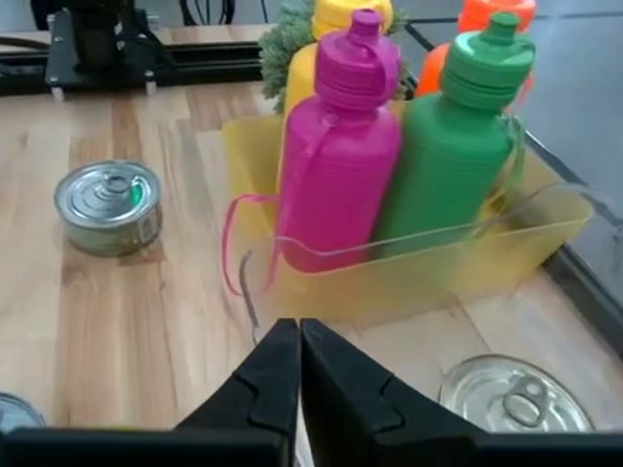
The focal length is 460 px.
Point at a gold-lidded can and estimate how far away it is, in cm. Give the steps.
Pixel: (107, 193)
Opposite edges: (59, 211), (160, 205)
Apparent span = sqrt((160 - 59)**2 + (211 - 205)**2) = 101 px
Real span ~ 7.9 cm
Distance from the camera = focal length * real span / apparent span = 460 * 7.9 / 101 = 36.0 cm
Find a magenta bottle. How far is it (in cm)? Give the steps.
Pixel: (344, 132)
Opposite edges: (286, 136), (399, 146)
Apparent span = sqrt((399 - 286)**2 + (146 - 136)**2) = 113 px
Real span ~ 6.9 cm
Distance from the camera = focal length * real span / apparent span = 460 * 6.9 / 113 = 28.1 cm
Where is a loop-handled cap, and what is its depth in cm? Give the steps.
Pixel: (356, 80)
Opposite edges: (317, 59), (399, 59)
Apparent span = 399 - 317 = 82 px
Real span ~ 4.3 cm
Distance from the camera = focal length * real span / apparent span = 460 * 4.3 / 82 = 24.1 cm
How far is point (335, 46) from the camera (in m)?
0.25
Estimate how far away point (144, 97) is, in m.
0.56
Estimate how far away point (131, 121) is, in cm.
51.7
